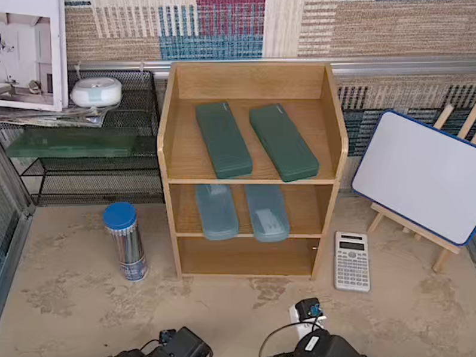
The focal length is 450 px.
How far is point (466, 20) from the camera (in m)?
0.908
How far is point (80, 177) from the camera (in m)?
1.208
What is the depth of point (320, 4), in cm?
87.5
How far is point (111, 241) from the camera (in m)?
0.954
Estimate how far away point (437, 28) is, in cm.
92.2
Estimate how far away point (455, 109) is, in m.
0.958
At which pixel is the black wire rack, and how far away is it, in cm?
(46, 180), 118.6 cm
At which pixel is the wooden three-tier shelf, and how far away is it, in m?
(257, 152), 0.869 m
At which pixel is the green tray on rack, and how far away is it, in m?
(31, 140), 1.012 m
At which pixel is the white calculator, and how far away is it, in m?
(352, 250), 1.097 m
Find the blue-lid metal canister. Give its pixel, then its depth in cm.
(119, 219), 92.0 cm
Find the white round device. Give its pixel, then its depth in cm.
(94, 91), 87.6 cm
